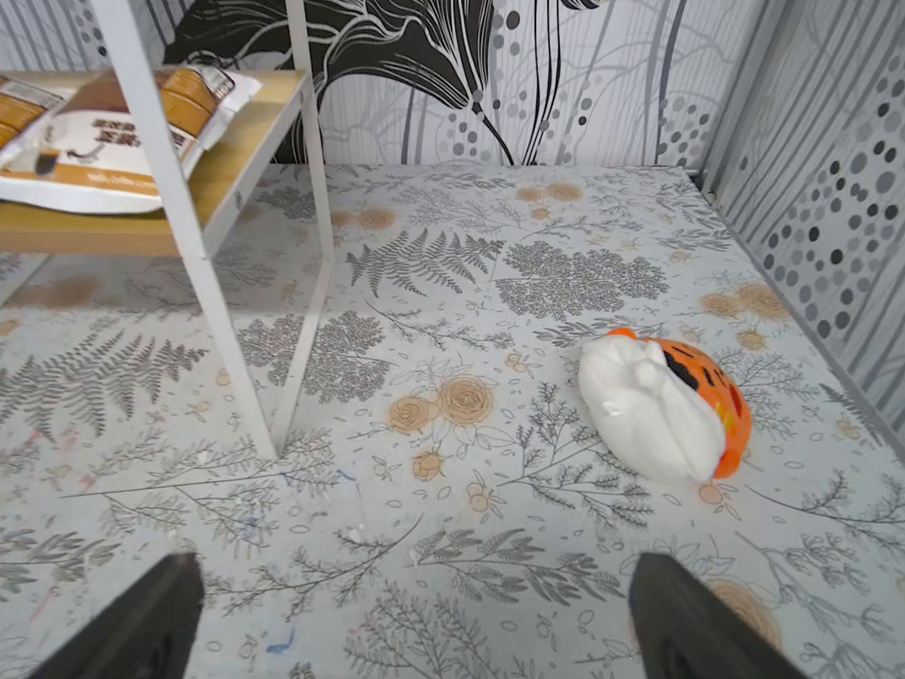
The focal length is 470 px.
The arm's lateral step to align the jaws with the white-and-orange toy at x=661, y=407 is 130 mm right.
In the pointing direction, the distance still to close between the jaws and the white-and-orange toy at x=661, y=407 is 143 mm.
